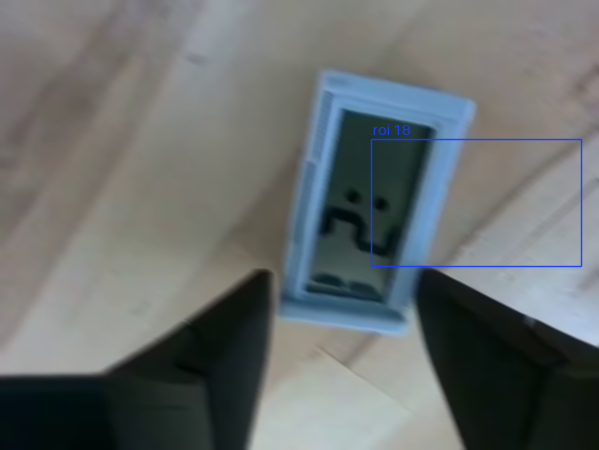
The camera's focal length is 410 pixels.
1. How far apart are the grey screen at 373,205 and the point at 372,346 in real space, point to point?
Roughly 0.051 m
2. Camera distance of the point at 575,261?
Roughly 0.119 m
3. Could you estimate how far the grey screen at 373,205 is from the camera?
Roughly 0.100 m
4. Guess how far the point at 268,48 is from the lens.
Roughly 0.098 m
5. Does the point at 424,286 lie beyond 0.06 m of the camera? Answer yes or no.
Yes
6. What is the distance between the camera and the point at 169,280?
Roughly 0.118 m
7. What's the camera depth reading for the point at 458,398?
Roughly 0.083 m
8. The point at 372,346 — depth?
Roughly 0.127 m
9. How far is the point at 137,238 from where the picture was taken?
Roughly 0.113 m
